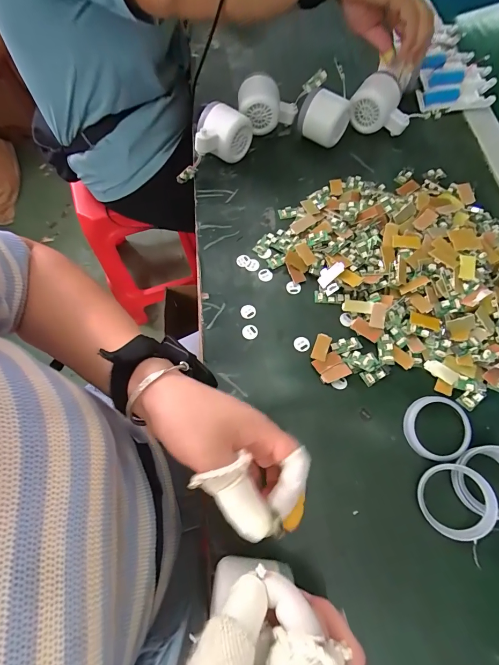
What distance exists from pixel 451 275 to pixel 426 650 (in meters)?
0.338

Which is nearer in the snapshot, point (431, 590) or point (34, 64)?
point (431, 590)

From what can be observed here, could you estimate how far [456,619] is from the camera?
268 mm

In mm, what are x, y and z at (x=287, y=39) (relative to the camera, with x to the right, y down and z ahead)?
(69, -537, 608)

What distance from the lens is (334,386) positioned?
0.333m

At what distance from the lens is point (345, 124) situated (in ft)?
1.554

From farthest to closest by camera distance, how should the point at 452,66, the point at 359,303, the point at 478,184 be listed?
the point at 452,66, the point at 478,184, the point at 359,303

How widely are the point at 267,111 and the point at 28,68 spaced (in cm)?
51.4

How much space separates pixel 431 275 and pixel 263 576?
1.080ft

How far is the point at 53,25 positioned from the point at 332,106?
0.442 meters

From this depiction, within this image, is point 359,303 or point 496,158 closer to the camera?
point 359,303

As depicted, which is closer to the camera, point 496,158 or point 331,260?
point 331,260

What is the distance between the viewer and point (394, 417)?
0.321m

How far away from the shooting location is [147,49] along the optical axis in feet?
1.710

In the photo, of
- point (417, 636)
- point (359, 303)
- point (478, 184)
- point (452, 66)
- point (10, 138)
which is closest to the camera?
point (417, 636)

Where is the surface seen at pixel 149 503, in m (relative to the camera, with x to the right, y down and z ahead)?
(-0.097, 0.167, 0.323)

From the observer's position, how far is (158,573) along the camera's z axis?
0.308 m

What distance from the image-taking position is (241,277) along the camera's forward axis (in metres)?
0.392

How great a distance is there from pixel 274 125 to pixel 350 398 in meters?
0.407

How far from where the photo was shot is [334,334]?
362 mm

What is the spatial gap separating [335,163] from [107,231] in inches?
23.61

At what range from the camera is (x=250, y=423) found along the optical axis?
0.762 ft

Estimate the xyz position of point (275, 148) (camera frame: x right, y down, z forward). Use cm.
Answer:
(3.9, -27.6, 49.7)
